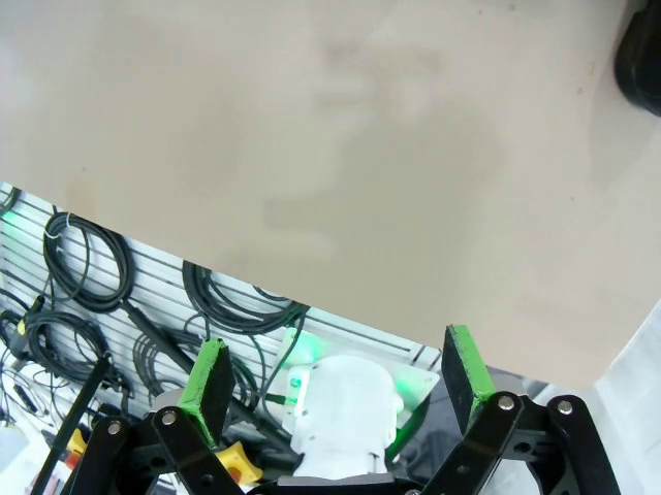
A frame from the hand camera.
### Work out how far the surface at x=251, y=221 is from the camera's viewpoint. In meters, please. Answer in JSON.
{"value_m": 0.299}

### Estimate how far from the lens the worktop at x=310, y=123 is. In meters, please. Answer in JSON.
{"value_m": 0.260}

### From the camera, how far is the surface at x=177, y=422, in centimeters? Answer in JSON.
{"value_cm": 8.5}

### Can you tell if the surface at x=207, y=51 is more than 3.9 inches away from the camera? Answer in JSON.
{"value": true}

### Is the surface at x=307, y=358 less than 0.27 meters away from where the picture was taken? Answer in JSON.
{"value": false}

